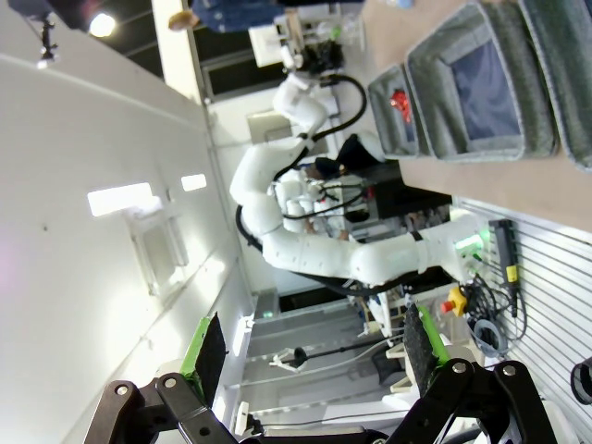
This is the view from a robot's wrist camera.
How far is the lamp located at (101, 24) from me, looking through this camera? Looking through the camera, the lamp located at (101, 24) is about 3.72 metres away.
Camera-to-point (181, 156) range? The z-distance from the camera to point (181, 156) is 4.55 metres.
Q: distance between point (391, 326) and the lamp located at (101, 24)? The straight-line distance between point (391, 326) and the lamp located at (101, 24) is 5.28 metres.
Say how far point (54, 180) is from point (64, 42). Going straight from point (54, 180) to point (64, 42) covers 1.21 metres.
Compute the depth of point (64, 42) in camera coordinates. The camera sees point (64, 42) at a depth of 1.93 metres.
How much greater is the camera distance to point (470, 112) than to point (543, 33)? The depth offset of point (470, 112) relative to point (543, 33) is 0.31 metres.
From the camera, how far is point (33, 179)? In camera coordinates, point (33, 179) has a depth of 1.58 metres.
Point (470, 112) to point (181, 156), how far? Point (470, 112) and point (181, 156) sit about 4.52 metres from each other.
